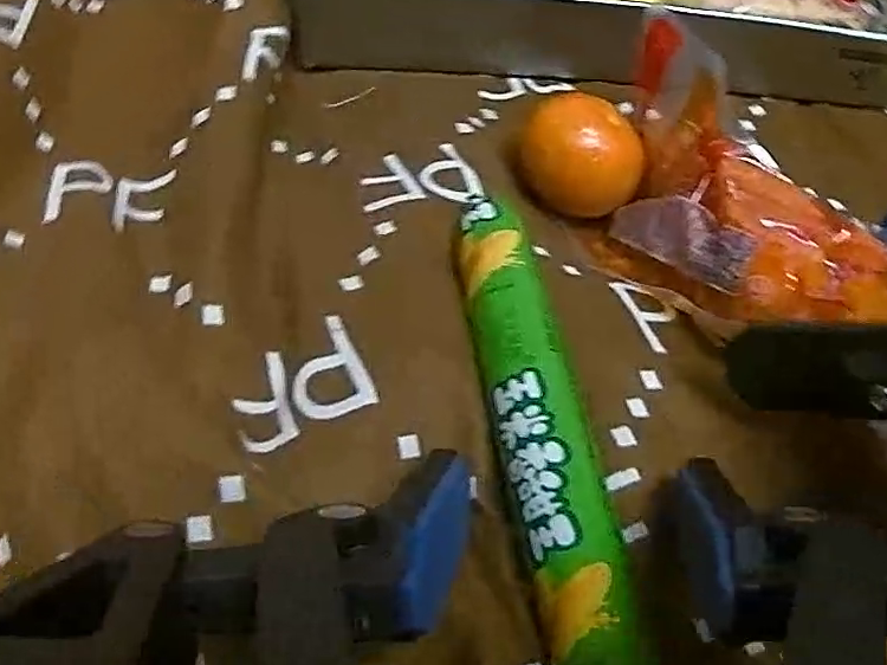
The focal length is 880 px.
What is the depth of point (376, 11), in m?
0.245
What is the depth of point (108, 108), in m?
0.203
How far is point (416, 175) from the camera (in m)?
0.224
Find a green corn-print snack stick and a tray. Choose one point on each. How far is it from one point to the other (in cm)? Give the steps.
Green corn-print snack stick: pixel (551, 426), depth: about 15.9 cm
Tray: pixel (565, 38), depth: about 26.0 cm
Gap across the image: about 9.8 cm
Depth gap = 26.0 - 15.9 = 10.1 cm
Distance = sqrt(gap across the image^2 + depth gap^2) = sqrt(9.8^2 + 10.1^2) = 14.1 cm
